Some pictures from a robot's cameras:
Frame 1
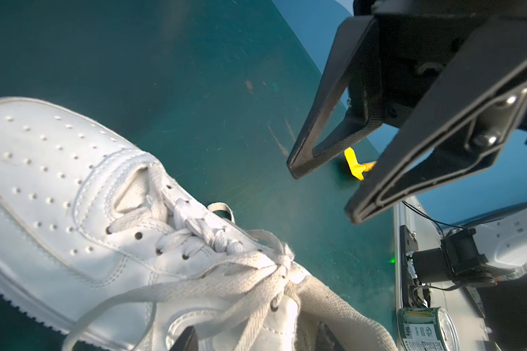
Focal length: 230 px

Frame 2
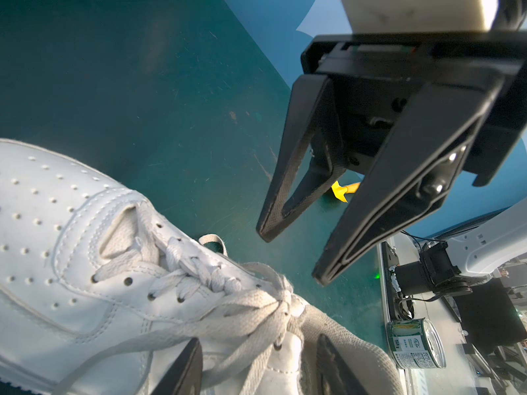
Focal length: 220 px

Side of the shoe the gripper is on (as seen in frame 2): right
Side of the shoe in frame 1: left.
